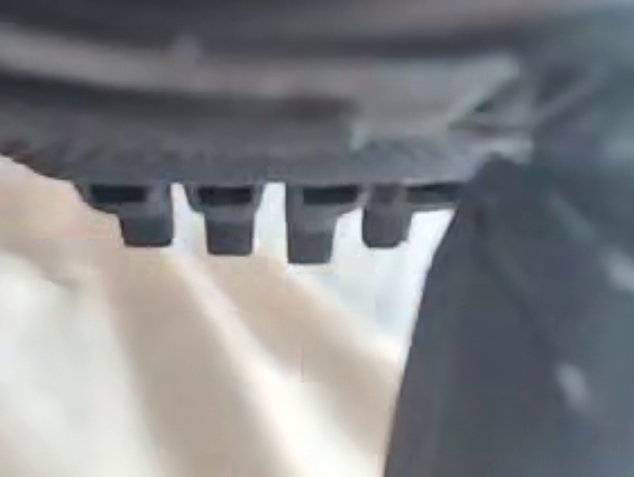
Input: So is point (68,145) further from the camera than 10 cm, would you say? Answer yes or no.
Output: No
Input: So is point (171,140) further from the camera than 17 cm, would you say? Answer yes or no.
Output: No
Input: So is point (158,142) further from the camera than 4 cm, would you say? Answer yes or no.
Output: Yes
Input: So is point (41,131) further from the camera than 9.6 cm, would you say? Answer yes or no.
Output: No
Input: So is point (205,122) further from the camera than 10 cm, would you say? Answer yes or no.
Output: No
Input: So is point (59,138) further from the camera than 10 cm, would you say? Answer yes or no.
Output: No
